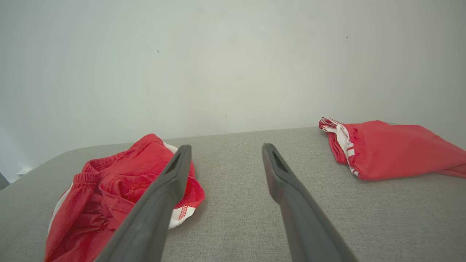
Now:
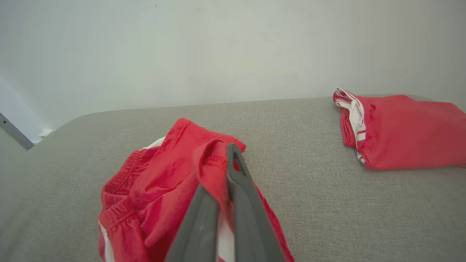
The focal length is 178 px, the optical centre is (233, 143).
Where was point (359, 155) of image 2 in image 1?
[352, 169]
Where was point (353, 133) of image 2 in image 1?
[343, 151]
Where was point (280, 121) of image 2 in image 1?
[276, 146]
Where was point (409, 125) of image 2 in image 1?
[388, 142]
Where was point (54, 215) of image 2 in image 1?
[44, 247]
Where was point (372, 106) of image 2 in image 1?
[355, 129]
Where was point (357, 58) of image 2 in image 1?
[333, 95]
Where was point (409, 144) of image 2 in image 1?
[392, 156]
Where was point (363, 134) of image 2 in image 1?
[352, 150]
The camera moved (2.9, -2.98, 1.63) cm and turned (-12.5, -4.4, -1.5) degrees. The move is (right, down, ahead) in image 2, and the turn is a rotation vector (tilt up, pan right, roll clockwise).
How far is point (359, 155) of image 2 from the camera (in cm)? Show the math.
In image 1: (352, 169)
Lens distortion: small
Without the rotation = (352, 169) rotated by (12.5, 4.4, 1.5) degrees = (371, 134)
Shift in y = 134 - 155 = -21 px
Pixels from centre = 134 - 143 = -9 px
Depth = (focal length * move down - pixels from centre * move ahead) / shift = (178 * (-2.98) - (-9) * 1.63) / (-21) = (-530.44 - (-14.67)) / (-21) = -515.77 / (-21) = 24.6 cm
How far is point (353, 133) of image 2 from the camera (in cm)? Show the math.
In image 1: (343, 151)
Lens distortion: small
Without the rotation = (343, 151) rotated by (12.5, 4.4, 1.5) degrees = (365, 115)
Shift in y = 115 - 133 = -18 px
Pixels from centre = 115 - 143 = -28 px
Depth = (focal length * move down - pixels from centre * move ahead) / shift = (178 * (-2.98) - (-28) * 1.63) / (-18) = (-530.44 - (-45.64)) / (-18) = -484.8 / (-18) = 26.9 cm
